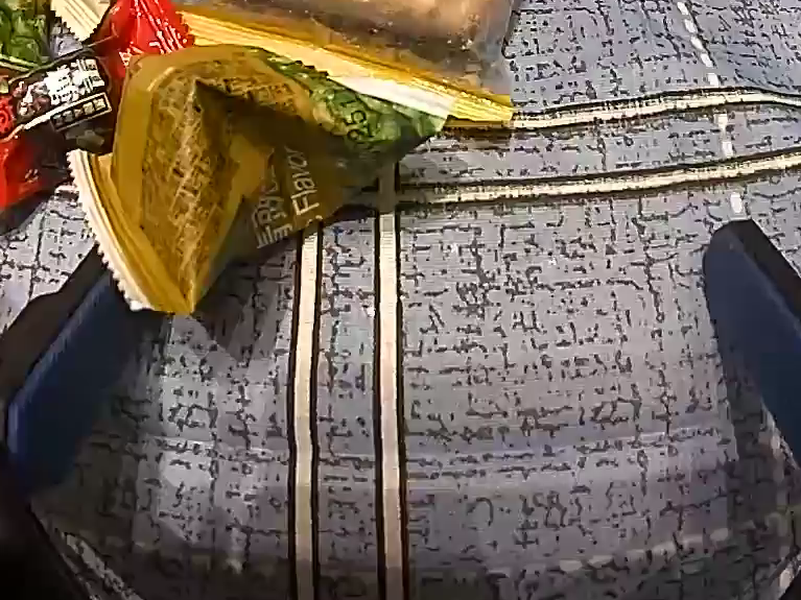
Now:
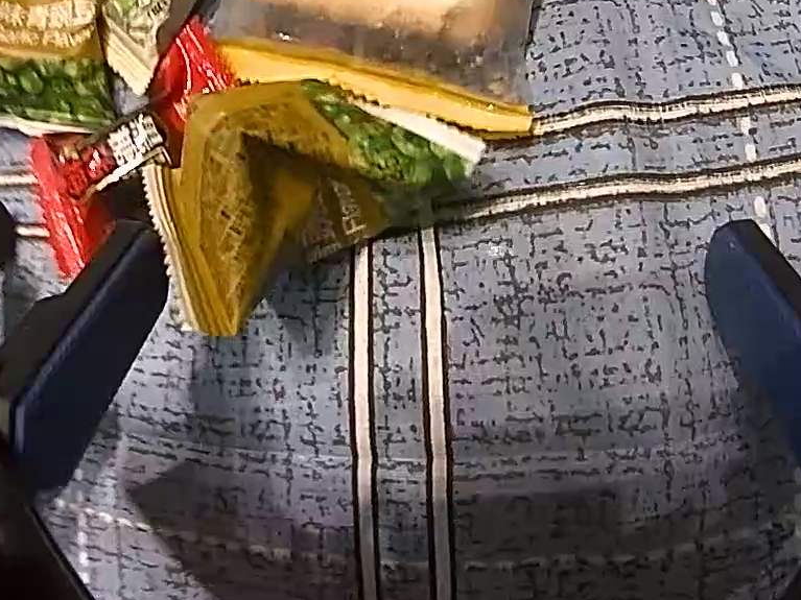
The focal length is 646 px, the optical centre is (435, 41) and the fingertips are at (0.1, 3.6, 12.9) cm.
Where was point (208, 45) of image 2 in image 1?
out of view
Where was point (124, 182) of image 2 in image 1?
[56, 122]
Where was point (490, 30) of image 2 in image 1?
[483, 15]
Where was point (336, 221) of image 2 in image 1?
[287, 199]
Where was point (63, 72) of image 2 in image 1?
[4, 4]
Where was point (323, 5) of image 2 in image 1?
out of view
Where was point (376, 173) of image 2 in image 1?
[342, 129]
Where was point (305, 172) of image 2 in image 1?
[262, 135]
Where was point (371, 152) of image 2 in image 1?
[336, 106]
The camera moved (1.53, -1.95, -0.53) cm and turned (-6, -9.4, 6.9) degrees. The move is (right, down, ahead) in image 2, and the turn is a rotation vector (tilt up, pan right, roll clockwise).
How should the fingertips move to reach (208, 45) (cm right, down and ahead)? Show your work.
In image 1: out of view, so can't triangulate
Depth ~ 14.8 cm
Right of the camera ~ -5.4 cm
Down from the camera ~ 0.1 cm
From the fingertips = (right, down, depth) - fingertips = (-5.4, 0.1, 14.8) - (0.1, 3.6, 12.9) = (-5.5, -3.5, 1.9) cm
Would closing now pinch that exact spot? no
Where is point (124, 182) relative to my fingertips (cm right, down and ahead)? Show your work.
In image 1: (56, 122)
Lens distortion: large, but it mostly cancels out here
Without the rotation = (56, 122) rotated by (6, 9.4, -6.9) degrees = (197, 85)
Disparity in y = 85 - 182 = -97 px
Pixels from centre = 85 - 41 = 44 px
Depth = (focal length * move down - pixels from centre * move ahead) / disparity = (646 * (-1.95) - 44 * (-0.53)) / (-97) = (-1259.7 - (-23.32)) / (-97) = -1236.38 / (-97) = 12.7 cm
Right of the camera ~ -6.7 cm
Down from the camera ~ 3.1 cm
From the fingertips = (right, down, depth) - fingertips = (-6.7, 3.1, 12.7) - (0.1, 3.6, 12.9) = (-6.8, -0.5, -0.2) cm
Would closing now pinch that exact spot? no
